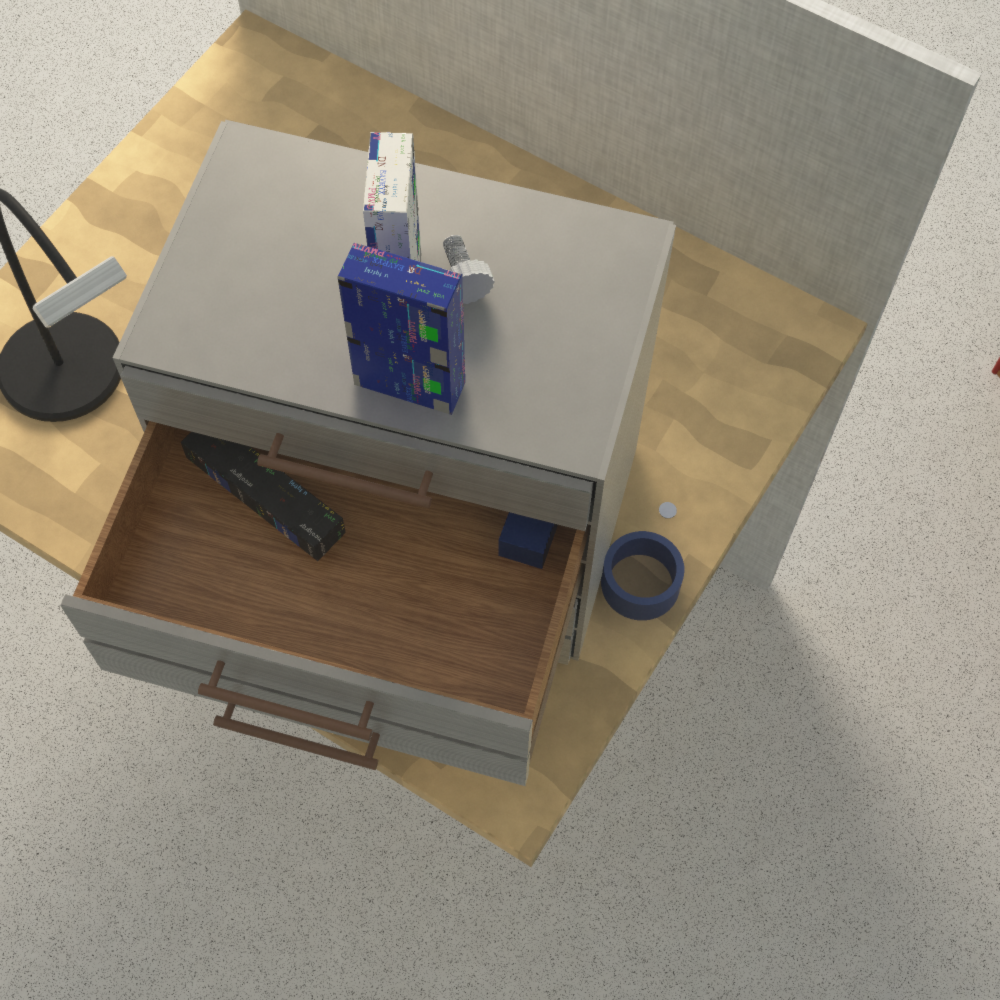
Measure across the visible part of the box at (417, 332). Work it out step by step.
Actual size ≈ 10.8 cm
Endpoints: (343, 310), (463, 346)
Size in the image = sqrt((463 - 343)^2 + (346 - 310)^2) = 125 px
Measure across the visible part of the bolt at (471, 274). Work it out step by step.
Actual size ≈ 6.4 cm
Endpoints: (456, 235), (480, 297)
Size in the image = sqrt((480 - 456)^2 + (297 - 235)^2) = 66 px
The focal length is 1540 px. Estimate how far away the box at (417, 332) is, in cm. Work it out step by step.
Depth = focal length * actual size / size in the image = 1540 * 10.8 / 125 = 133.1 cm
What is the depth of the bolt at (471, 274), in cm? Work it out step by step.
Depth = focal length * actual size / size in the image = 1540 * 6.4 / 66 = 149.3 cm
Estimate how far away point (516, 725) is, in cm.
137.9
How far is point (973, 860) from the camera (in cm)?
257.1
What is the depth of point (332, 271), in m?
1.48
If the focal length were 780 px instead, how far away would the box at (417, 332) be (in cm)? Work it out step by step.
Depth = focal length * actual size / size in the image = 780 * 10.8 / 125 = 67.4 cm
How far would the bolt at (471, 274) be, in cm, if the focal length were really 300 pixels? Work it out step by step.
Depth = focal length * actual size / size in the image = 300 * 6.4 / 66 = 29.1 cm
